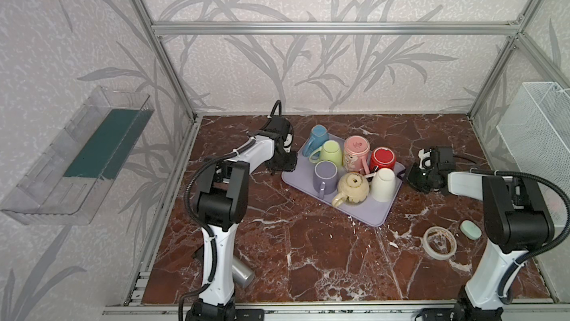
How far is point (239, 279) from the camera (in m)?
0.794
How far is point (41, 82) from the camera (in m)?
0.616
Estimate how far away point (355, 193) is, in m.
0.920
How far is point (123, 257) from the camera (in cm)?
85.8
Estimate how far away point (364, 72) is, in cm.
114.0
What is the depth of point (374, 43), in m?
1.044
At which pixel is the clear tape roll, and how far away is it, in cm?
(439, 243), 89.6 cm
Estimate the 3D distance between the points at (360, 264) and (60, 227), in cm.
74.1
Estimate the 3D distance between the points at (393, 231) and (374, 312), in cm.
23.7
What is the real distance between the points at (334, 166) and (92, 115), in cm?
67.6
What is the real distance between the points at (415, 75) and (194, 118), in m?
0.924
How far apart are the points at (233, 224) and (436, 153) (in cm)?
58.7
